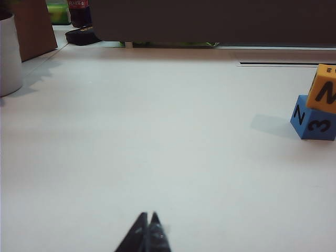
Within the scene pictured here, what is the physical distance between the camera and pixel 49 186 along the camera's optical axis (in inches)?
11.11

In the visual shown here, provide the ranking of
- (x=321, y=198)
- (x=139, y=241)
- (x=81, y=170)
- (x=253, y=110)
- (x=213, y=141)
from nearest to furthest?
(x=139, y=241) < (x=321, y=198) < (x=81, y=170) < (x=213, y=141) < (x=253, y=110)

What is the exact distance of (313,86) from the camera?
1.079 feet

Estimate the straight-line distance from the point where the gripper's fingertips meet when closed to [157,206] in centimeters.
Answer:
17.3

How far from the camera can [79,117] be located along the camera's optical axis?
409 millimetres

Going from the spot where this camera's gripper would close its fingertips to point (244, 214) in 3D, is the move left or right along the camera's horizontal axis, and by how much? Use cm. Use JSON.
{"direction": "right", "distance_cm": 8.5}

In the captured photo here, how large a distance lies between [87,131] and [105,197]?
14.0cm

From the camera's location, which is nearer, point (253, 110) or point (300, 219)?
point (300, 219)

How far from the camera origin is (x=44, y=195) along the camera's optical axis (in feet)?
0.891

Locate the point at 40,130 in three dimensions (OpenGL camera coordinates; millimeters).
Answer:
(-208, -5, -376)

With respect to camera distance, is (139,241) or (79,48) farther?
(79,48)

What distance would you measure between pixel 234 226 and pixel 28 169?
25.7cm

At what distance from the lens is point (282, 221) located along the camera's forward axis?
0.810 feet

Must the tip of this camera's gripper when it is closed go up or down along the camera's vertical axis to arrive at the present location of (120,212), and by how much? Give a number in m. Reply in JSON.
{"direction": "down", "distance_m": 0.054}

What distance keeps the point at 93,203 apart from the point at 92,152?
3.47 inches

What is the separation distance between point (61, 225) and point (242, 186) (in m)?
0.203

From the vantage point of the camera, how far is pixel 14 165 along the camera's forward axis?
1.018 ft

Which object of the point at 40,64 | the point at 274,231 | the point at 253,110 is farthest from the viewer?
the point at 40,64

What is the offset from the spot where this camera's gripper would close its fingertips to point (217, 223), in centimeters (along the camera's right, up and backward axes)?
(5.5, -6.1, -15.0)

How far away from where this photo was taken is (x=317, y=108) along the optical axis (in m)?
0.339

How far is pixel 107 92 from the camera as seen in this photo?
19.26 inches

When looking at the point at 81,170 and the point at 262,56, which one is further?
the point at 262,56

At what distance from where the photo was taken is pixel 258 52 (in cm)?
71.9

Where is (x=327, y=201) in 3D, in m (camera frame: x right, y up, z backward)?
(0.174, -0.084, -0.269)

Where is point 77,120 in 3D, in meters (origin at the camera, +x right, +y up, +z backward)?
(-0.159, 0.009, -0.399)

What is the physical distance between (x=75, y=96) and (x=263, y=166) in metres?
0.366

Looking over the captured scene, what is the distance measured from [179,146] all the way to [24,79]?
414 mm
